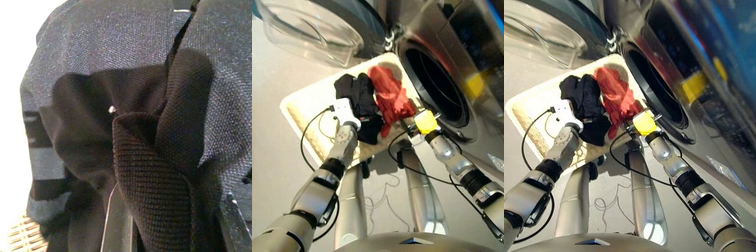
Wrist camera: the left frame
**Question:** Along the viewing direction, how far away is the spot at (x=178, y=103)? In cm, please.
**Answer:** 7.6

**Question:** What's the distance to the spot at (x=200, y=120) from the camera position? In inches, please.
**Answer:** 3.0

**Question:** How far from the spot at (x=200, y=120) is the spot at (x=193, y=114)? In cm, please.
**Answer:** 0.4

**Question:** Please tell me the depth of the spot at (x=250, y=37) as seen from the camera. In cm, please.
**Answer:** 7.5

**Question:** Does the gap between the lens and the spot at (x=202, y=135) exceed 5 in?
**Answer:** no

